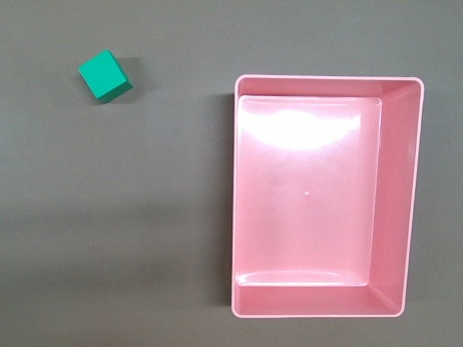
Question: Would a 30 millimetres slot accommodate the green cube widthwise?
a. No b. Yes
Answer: a

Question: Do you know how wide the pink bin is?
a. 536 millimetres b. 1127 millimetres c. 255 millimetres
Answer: c

